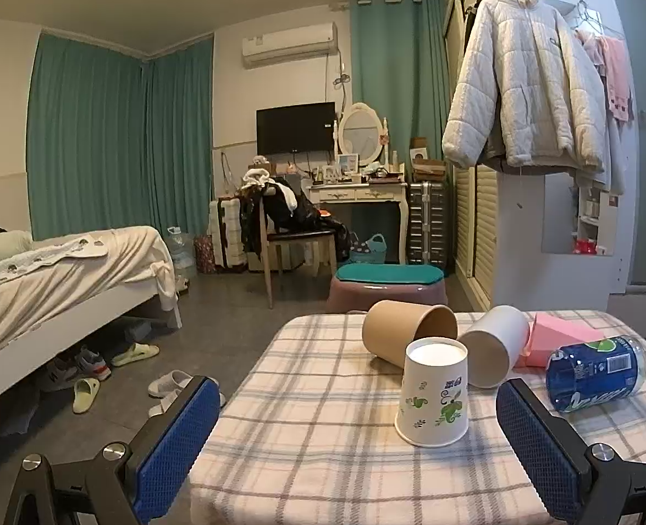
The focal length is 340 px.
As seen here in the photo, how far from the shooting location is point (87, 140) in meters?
2.569

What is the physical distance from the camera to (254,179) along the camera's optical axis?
6.486ft

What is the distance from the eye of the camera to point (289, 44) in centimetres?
259.1

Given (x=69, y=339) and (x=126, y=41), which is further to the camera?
(x=126, y=41)

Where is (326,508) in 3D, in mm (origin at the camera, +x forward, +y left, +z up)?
(201, 2, -179)

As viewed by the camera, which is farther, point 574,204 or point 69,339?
point 574,204

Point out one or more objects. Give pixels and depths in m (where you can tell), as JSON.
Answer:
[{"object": "plaid-covered table", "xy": [342, 458], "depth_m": 0.253}, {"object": "bed", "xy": [40, 287]}, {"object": "brown paper cup", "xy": [407, 331], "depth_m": 0.343}, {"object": "plain white cup", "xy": [496, 345], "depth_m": 0.306}]

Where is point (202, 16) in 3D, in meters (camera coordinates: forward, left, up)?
(2.521, 1.244, 2.414)

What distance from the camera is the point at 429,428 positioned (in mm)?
251

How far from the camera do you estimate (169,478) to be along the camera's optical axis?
0.069 m

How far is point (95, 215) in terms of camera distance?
9.122 feet

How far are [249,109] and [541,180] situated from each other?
2666 mm

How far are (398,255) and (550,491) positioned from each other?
101.46 inches

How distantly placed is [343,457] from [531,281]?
1288mm

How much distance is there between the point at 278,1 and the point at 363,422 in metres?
3.389

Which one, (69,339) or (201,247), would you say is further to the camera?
(201,247)

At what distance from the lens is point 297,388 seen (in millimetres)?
364

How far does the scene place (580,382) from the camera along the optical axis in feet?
0.755
